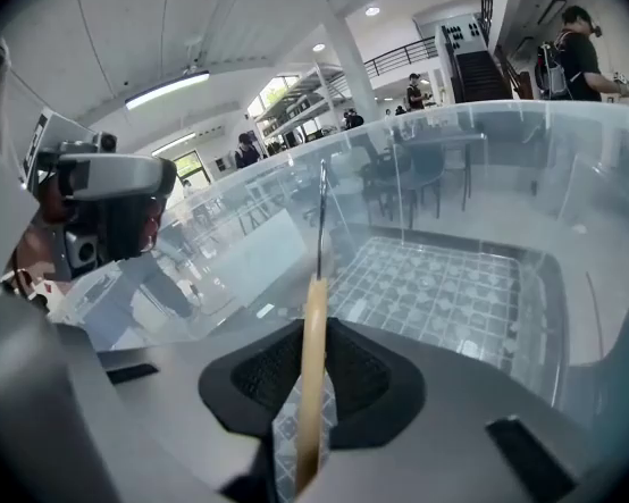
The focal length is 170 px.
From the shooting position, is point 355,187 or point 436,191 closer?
point 436,191

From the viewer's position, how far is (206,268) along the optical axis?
8.84 inches

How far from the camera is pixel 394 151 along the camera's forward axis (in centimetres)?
29.5

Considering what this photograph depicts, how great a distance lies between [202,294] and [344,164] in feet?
1.25

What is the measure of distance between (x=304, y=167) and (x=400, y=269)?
0.30 m

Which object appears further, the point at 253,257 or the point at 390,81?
the point at 390,81

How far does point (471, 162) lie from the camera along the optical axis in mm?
205

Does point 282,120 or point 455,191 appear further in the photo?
point 282,120

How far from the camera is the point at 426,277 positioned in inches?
12.20

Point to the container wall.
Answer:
(593, 165)

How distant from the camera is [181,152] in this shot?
4050 mm

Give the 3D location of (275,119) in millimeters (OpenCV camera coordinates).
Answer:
(-737, -2365, 2547)

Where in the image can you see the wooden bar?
[315, 380]

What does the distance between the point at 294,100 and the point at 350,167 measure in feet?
9.91

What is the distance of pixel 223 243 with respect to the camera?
0.24 meters

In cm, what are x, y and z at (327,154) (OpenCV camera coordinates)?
(2.7, -20.8, 33.3)

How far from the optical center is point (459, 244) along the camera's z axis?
309mm

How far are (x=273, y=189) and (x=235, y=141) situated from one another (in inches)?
251.62

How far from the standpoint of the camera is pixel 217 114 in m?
3.14
